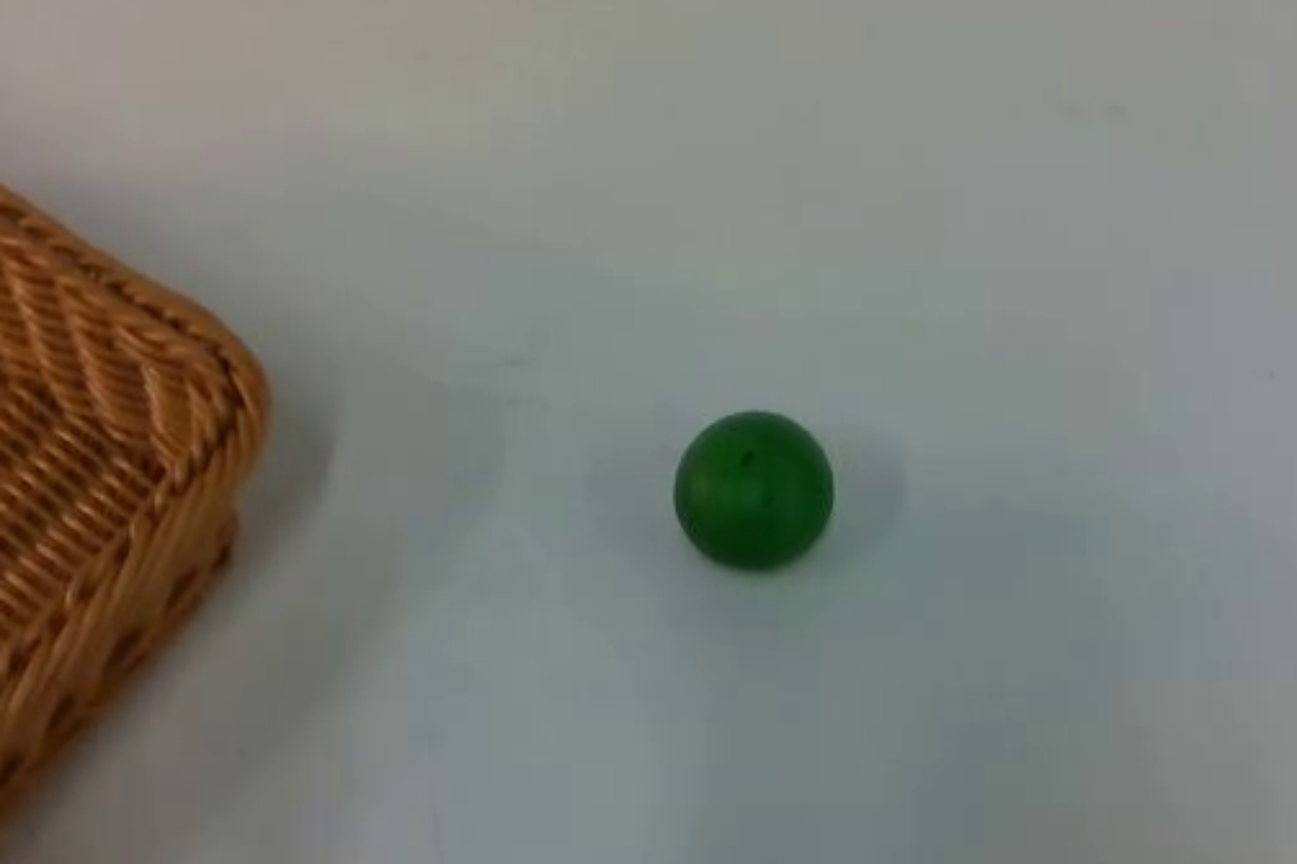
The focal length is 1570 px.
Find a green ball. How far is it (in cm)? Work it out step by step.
Pixel: (754, 493)
Edge pixels: (674, 491), (834, 491)
Apparent size = 834 - 674 = 160 px
Real size ≈ 4.4 cm
Depth = focal length * real size / apparent size = 1570 * 4.4 / 160 = 43.2 cm
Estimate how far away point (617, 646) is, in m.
0.44
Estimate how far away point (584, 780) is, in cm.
42.5
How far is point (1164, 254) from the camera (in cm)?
49.3
